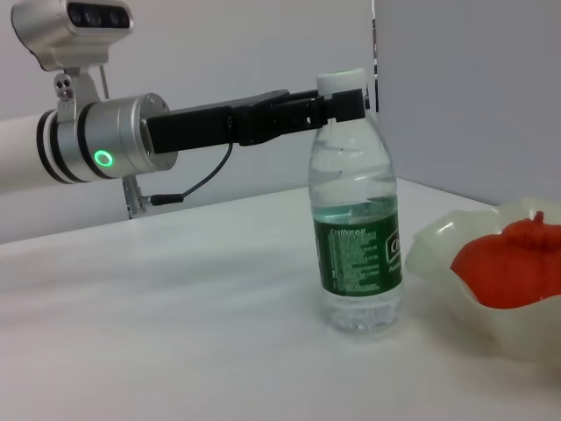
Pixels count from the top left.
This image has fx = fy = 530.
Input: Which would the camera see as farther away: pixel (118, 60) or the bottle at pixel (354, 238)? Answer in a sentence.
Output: Given pixel (118, 60) and the bottle at pixel (354, 238), the farther one from the lens is pixel (118, 60).
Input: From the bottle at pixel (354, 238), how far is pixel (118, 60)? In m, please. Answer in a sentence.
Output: Measured in 3D, the distance from the bottle at pixel (354, 238) to pixel (118, 60) is 0.485 m.
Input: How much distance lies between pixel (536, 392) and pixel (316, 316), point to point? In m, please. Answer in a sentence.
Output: The segment joining pixel (536, 392) and pixel (316, 316) has a length of 0.162 m.
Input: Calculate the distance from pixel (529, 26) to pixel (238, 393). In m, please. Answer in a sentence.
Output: The distance from pixel (529, 26) to pixel (238, 393) is 0.467 m.
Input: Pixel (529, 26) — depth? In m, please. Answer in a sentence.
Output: Measured from the camera, pixel (529, 26) is 0.550 m away.
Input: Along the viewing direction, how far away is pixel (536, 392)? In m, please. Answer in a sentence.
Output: In camera coordinates, pixel (536, 392) has a depth of 0.301 m.
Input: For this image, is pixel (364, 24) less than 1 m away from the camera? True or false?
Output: true
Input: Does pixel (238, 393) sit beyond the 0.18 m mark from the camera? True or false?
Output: true
